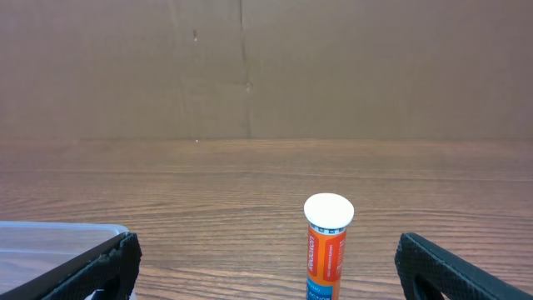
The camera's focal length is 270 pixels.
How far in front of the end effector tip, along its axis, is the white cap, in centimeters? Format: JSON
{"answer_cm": 8.8}
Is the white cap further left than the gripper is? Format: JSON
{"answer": false}
